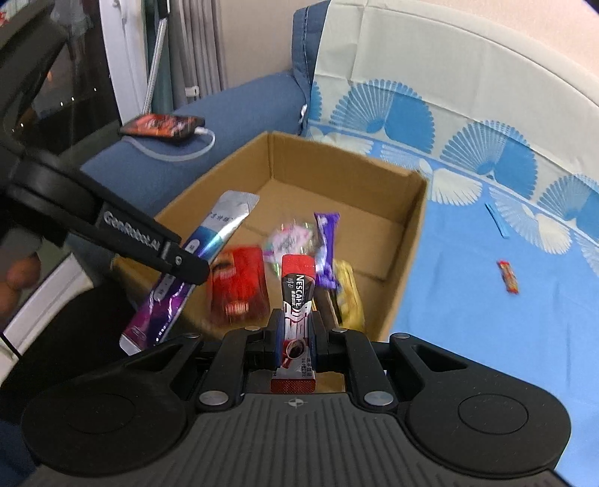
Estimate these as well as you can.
How far is pixel column 244, row 311 from where the picture was taken?
321mm
Please estimate how far pixel column 244, row 311 lies from pixel column 516, row 212.
635mm
depth from camera for pixel column 183, row 304
186mm
